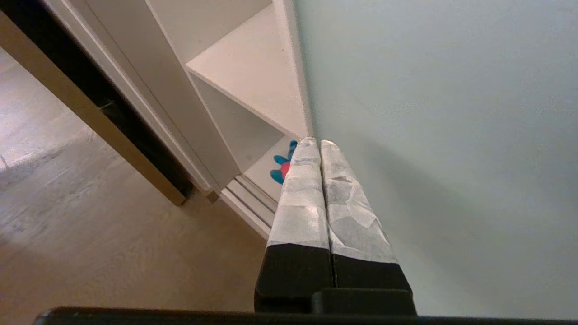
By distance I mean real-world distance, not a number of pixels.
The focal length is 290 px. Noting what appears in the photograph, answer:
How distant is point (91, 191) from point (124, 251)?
40.6 centimetres

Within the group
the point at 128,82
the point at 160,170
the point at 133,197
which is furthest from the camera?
the point at 133,197

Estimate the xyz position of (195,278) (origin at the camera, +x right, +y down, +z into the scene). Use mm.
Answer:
(-304, 371, 937)

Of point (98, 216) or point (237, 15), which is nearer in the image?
point (237, 15)

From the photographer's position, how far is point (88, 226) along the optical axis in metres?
1.16

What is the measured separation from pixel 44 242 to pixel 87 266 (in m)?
0.27

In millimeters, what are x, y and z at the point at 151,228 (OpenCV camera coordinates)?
(-523, 245, 1095)

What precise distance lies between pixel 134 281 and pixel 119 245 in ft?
0.58

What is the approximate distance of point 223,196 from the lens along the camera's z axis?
38.08 inches

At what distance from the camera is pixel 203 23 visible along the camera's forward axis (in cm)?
58.9

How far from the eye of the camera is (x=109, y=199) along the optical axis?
4.025 ft

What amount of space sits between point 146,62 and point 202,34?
0.13 meters

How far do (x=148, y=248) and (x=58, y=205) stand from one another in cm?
55.4

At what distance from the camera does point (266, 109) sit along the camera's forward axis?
502 mm

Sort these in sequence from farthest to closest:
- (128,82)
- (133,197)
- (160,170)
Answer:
(133,197) → (160,170) → (128,82)

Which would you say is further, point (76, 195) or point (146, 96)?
point (76, 195)

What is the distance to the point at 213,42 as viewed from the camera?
627 mm

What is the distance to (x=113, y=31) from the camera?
20.41 inches

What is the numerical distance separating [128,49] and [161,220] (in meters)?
0.73

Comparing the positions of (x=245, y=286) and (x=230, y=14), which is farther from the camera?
(x=245, y=286)

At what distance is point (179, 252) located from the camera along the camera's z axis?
1011mm

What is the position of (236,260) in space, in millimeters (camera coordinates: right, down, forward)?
(-171, 311, 936)

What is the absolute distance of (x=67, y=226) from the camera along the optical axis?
117.6 cm
